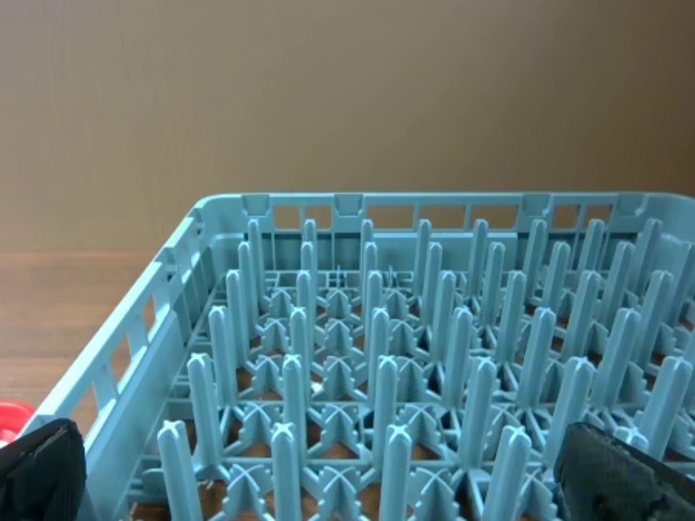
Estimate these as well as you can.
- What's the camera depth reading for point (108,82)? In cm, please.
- 53.8 cm.
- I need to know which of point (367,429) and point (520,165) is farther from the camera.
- Point (520,165).
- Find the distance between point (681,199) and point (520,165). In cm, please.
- 16.8 cm.
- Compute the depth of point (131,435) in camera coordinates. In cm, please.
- 28.3 cm.
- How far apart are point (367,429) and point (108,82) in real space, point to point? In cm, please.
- 46.2 cm.
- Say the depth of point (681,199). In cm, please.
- 49.3 cm.
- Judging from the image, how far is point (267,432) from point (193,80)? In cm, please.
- 39.2 cm.
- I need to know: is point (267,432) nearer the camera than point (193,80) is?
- Yes.
